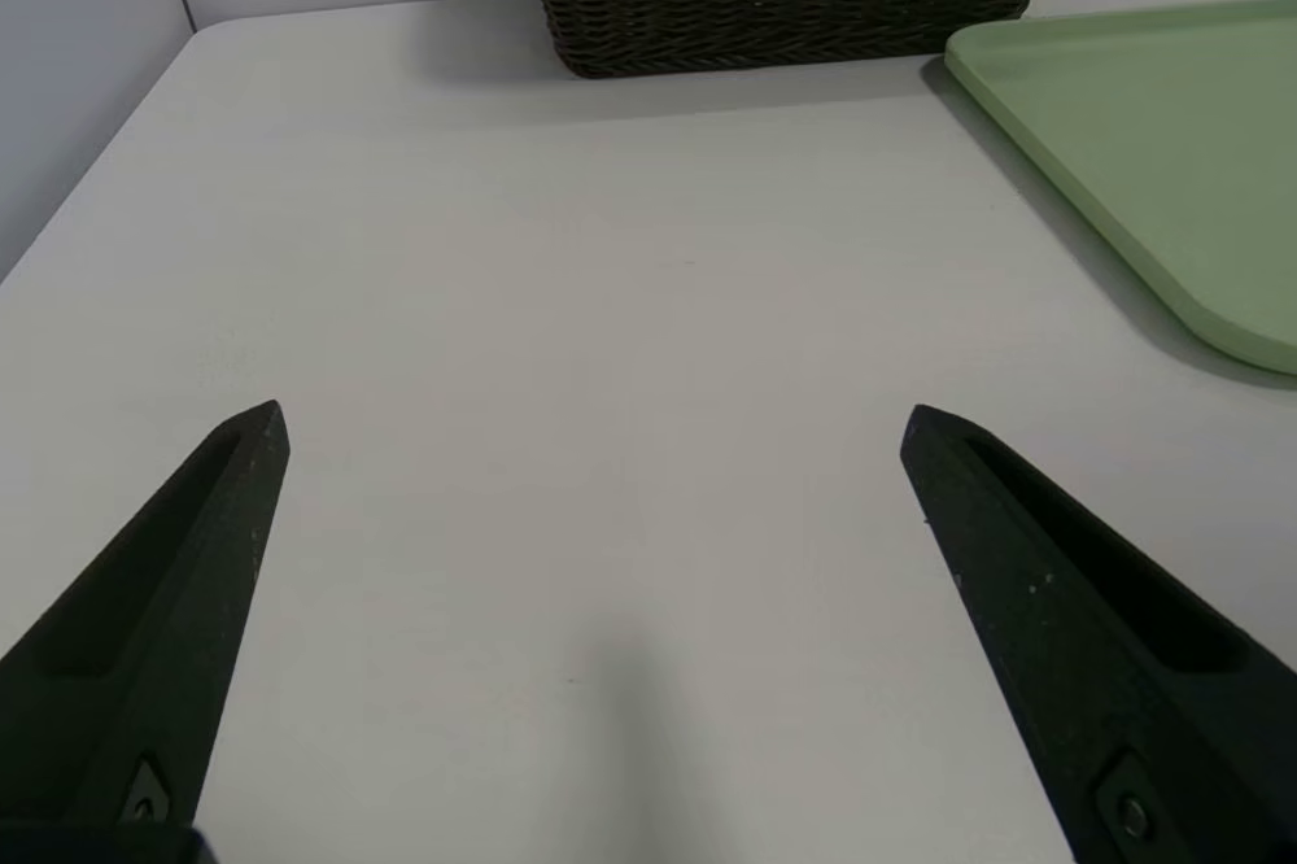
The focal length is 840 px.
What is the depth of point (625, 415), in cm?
26.2
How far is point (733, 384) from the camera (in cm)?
26.7
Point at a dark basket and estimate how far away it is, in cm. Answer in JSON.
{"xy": [636, 24], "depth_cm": 41.9}
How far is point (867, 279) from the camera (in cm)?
29.9
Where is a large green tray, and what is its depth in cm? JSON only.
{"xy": [1178, 110], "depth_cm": 35.9}
